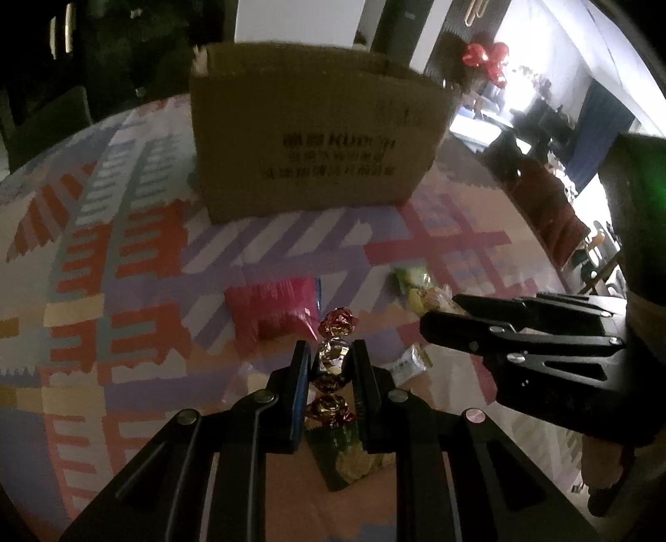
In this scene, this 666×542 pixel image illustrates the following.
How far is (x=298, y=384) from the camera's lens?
0.089 meters

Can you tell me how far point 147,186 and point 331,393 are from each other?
0.313m

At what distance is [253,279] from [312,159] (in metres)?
0.114

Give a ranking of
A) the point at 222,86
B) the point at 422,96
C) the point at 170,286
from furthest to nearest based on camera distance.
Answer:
the point at 170,286
the point at 422,96
the point at 222,86

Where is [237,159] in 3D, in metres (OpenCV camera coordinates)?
(-0.073, -0.097, 0.175)

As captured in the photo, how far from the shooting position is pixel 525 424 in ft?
0.612

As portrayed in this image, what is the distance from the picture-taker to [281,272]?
22.2 cm

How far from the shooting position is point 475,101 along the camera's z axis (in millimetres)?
1787

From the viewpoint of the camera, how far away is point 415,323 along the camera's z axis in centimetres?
22.2

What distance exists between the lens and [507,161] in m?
0.516

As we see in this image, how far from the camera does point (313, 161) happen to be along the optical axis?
20.2 cm

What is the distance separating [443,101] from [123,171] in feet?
1.330

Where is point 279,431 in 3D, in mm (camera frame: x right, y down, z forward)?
(-16, 47, 70)

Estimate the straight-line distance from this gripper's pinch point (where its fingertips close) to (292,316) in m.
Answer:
0.050

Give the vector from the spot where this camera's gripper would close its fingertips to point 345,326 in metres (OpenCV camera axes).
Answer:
(0.008, -0.012, 0.002)

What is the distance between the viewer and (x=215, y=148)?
158 mm

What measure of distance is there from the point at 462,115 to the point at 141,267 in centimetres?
269.3

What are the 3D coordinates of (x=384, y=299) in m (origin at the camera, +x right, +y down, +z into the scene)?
(0.050, 0.014, 0.229)

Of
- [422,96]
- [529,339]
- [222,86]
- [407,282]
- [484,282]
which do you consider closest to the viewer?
[529,339]

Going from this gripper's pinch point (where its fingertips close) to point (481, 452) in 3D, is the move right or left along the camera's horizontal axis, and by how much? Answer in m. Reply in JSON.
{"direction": "right", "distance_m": 0.042}

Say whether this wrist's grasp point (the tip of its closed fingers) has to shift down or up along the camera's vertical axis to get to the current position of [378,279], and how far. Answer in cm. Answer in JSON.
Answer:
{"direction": "up", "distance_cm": 3.9}

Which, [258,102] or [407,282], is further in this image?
[407,282]

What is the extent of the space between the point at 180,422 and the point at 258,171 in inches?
7.48

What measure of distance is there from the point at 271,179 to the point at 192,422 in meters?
0.196

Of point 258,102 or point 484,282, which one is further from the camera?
point 484,282

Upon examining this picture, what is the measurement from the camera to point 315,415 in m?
0.110

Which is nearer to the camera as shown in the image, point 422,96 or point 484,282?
point 422,96
